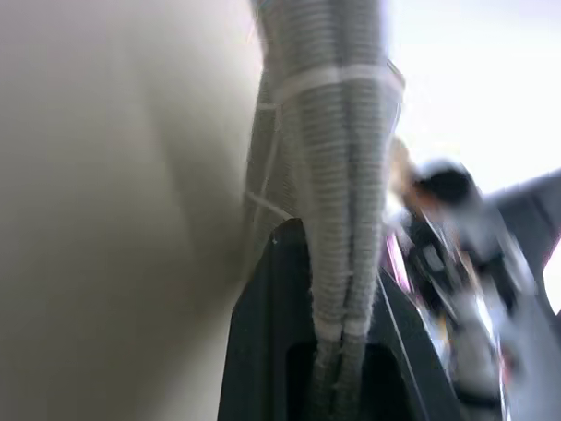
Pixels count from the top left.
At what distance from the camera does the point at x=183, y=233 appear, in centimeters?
Looks like 12.1 cm.
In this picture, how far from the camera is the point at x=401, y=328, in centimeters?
The point at x=401, y=328 sits about 6.0 cm away.
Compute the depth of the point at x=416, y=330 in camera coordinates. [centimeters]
About 6.1 cm.
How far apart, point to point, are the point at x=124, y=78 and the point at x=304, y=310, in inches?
Roughly 3.9 in in a straight line.
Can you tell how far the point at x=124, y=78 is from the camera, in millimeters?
It's roughly 118 mm from the lens.
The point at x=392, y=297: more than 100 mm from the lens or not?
no
